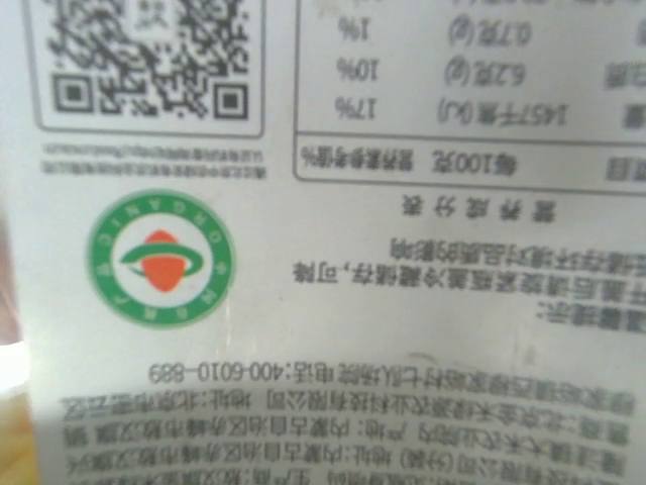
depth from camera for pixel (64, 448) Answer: Roughly 5.9 cm.
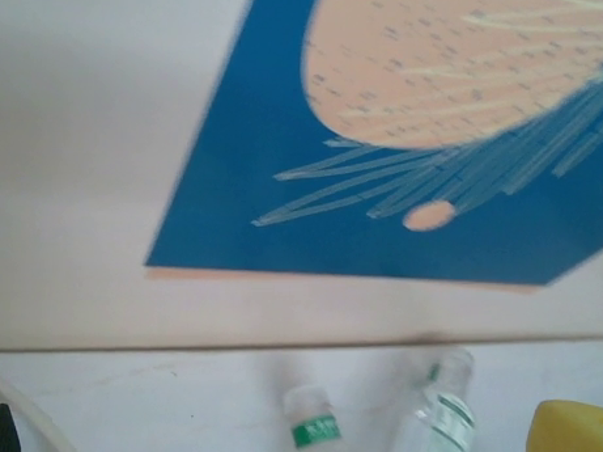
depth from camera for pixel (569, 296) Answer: Roughly 59.0 cm.
